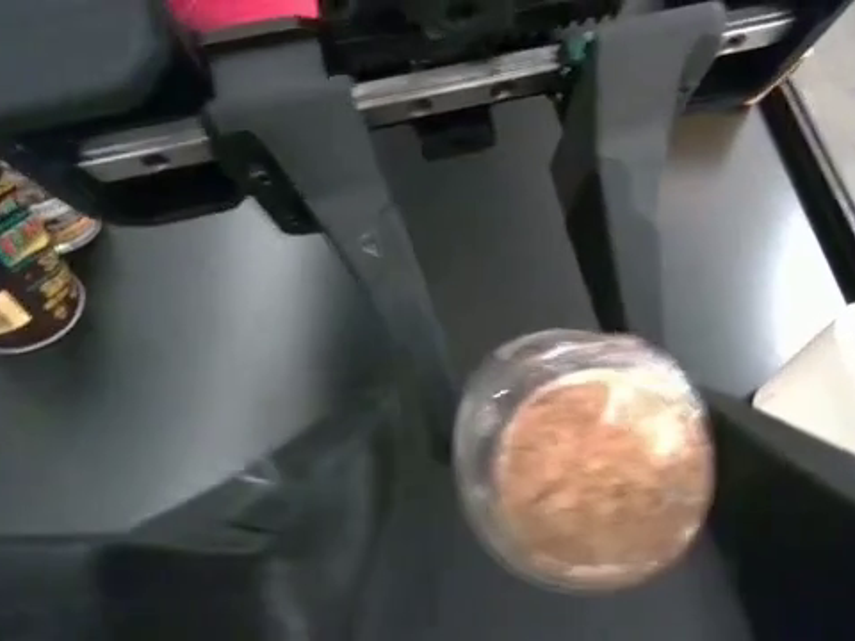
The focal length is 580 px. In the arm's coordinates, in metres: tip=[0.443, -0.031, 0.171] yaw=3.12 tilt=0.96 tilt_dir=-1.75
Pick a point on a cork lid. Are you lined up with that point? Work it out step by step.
Cork lid: pixel (588, 453)
Going straight down, the gripper lands at: (553, 415)
Error right in the image ~ -0.004 m
Error up in the image ~ -0.015 m
Image right, in the arm's axes = (cos(yaw), sin(yaw)) = (cos(3.12), sin(3.12)) = (-1.000, 0.022)
Image up, in the arm's axes = (-sin(yaw), cos(yaw)) = (-0.022, -1.000)
Move = error right * image right + error up * image up = -0.004 * (-1.000, 0.022) + (-0.015) * (-0.022, -1.000) = (0.004, 0.015) m
Target = tip + move = (0.443, -0.031) + (0.004, 0.015) = (0.447, -0.016) m
Distance to move = sqrt(0.004**2 + 0.015**2) = 0.016 m
Lined up (within 0.02 m)? 0.016 < 0.02, so yes
